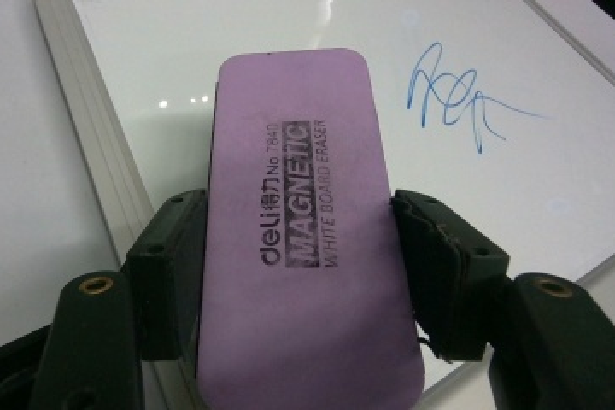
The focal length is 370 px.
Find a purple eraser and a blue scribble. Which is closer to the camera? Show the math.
Purple eraser: at (308, 345), depth ≈ 8.0 cm
Blue scribble: at (465, 99), depth ≈ 24.8 cm
Depths: 8.0 < 24.8
Closer to the camera: purple eraser
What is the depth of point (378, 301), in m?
0.084
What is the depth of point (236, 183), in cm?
10.0
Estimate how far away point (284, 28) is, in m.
0.227
